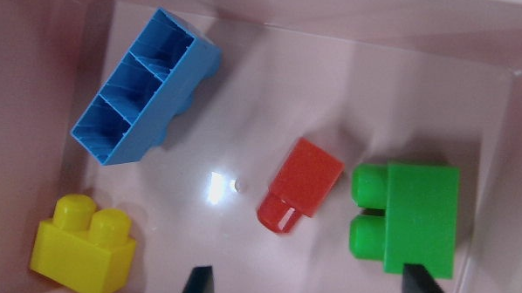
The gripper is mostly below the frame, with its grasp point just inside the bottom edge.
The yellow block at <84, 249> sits 19 cm from the gripper's fingertips.
